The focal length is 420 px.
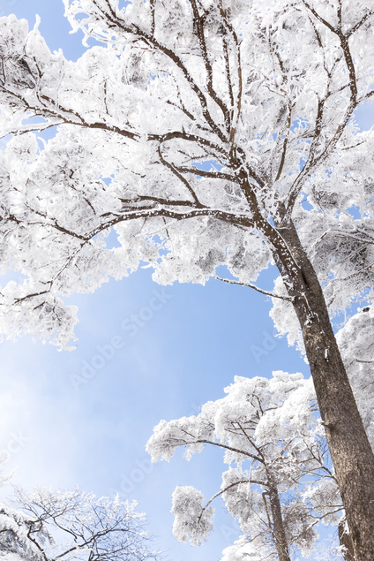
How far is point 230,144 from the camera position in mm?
5087

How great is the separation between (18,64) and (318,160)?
11.5 ft

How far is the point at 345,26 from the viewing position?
201 inches

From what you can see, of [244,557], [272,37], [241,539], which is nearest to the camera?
[272,37]

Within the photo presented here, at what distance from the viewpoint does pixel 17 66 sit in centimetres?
484

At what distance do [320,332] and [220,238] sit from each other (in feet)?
11.0

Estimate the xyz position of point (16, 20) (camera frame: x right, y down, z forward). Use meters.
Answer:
(-1.69, -2.52, 4.63)

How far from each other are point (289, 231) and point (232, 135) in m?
1.83

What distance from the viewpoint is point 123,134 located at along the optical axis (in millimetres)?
5350

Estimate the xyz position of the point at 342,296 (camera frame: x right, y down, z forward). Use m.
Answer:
(3.81, 0.43, 10.20)

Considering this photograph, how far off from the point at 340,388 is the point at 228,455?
7.55 meters

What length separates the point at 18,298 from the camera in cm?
599

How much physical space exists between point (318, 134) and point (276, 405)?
8.41 meters

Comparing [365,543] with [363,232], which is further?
[363,232]

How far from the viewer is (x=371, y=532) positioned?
3.37 metres

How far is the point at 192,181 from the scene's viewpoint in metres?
6.72

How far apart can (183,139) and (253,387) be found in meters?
8.06

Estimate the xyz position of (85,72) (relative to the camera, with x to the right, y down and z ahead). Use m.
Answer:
(-1.22, -2.44, 5.50)

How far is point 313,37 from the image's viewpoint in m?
5.58

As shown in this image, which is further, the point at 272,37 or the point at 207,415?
the point at 207,415

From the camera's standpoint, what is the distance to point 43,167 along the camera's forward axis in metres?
5.49

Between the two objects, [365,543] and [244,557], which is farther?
[244,557]

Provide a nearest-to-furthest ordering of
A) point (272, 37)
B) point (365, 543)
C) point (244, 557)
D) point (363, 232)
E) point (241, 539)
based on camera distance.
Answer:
1. point (365, 543)
2. point (272, 37)
3. point (363, 232)
4. point (241, 539)
5. point (244, 557)
